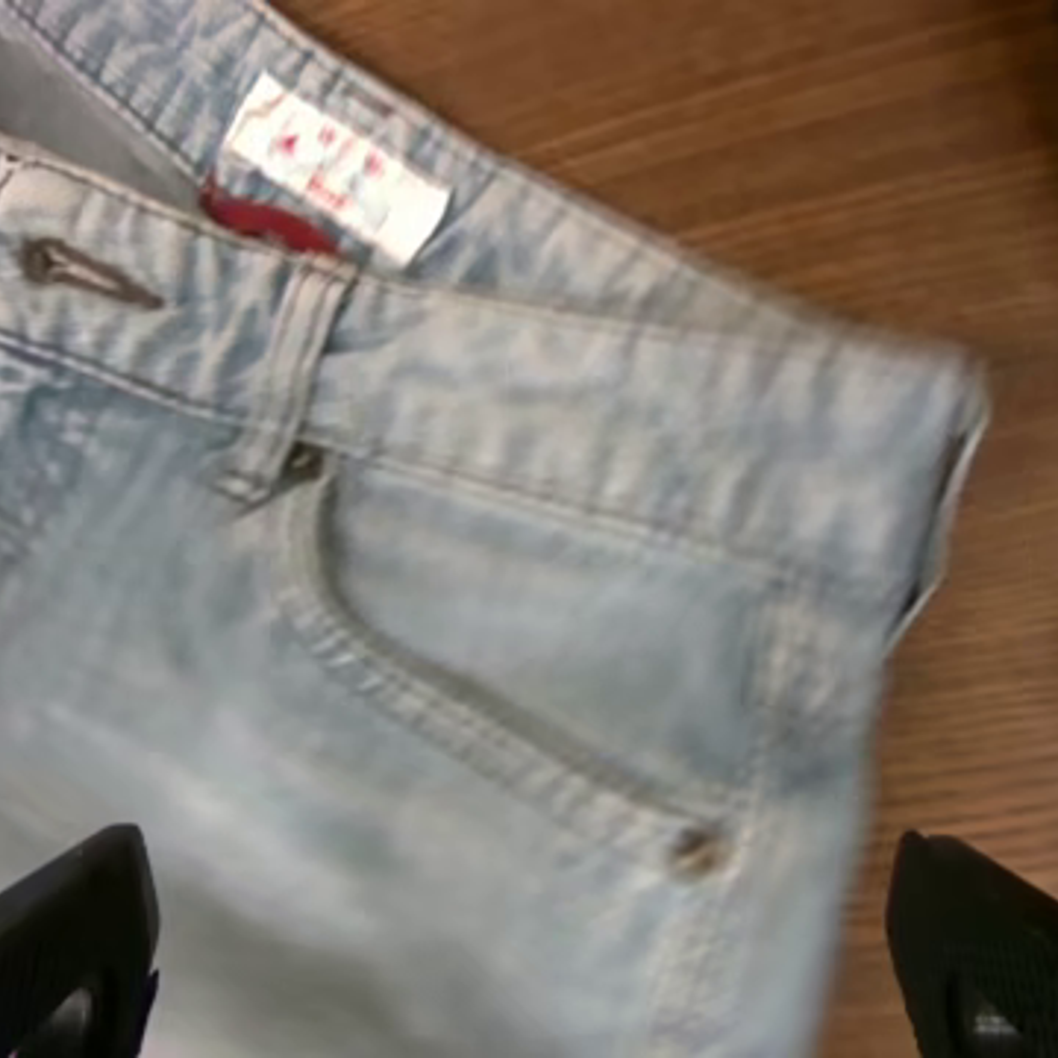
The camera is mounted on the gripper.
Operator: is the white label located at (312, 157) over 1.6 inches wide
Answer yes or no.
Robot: No
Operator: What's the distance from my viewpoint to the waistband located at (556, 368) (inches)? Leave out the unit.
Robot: 7.8
